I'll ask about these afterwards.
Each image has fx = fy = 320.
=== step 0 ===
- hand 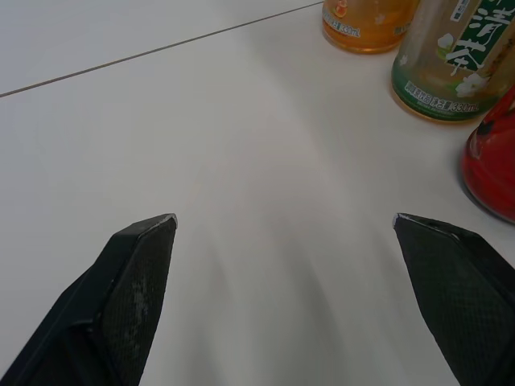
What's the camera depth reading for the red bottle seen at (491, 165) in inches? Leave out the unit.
5.6
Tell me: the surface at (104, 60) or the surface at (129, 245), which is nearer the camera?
surface at (129, 245)
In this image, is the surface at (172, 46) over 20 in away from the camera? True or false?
false
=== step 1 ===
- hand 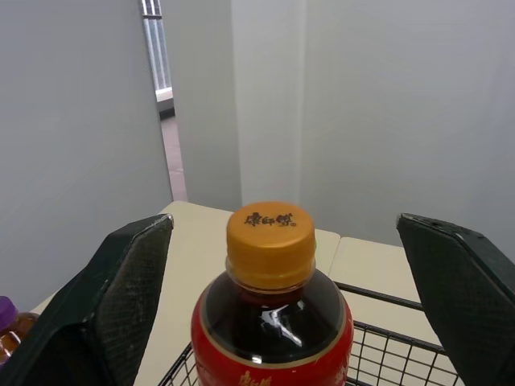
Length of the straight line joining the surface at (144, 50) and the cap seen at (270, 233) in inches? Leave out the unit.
30.3
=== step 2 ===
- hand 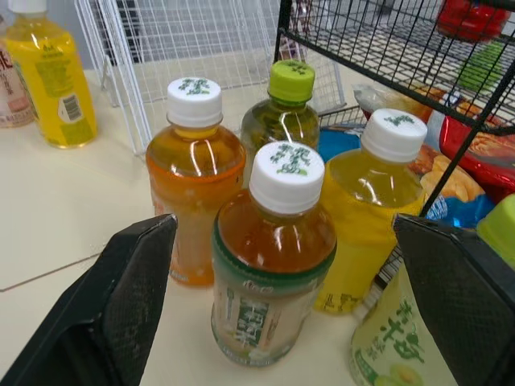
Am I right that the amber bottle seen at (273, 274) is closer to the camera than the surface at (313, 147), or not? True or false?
true
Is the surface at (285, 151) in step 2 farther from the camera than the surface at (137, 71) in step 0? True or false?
false
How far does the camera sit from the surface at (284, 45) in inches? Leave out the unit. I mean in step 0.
9.2
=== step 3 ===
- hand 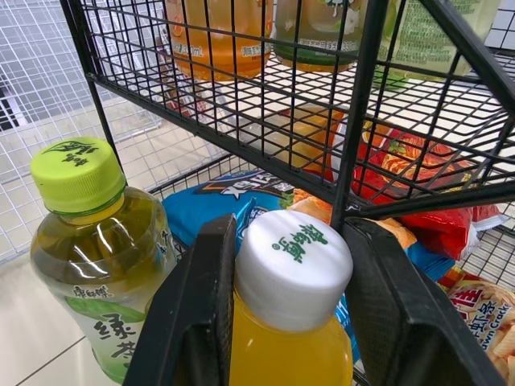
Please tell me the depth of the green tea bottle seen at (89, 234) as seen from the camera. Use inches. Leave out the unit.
5.1
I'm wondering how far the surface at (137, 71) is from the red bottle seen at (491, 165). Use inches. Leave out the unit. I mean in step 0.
8.9
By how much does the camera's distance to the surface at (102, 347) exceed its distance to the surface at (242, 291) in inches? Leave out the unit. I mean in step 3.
3.1
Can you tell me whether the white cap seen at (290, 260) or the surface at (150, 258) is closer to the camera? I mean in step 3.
white cap seen at (290, 260)
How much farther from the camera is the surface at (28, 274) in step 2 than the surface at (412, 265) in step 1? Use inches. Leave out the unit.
6.6
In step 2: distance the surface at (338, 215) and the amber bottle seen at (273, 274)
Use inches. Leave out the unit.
2.5
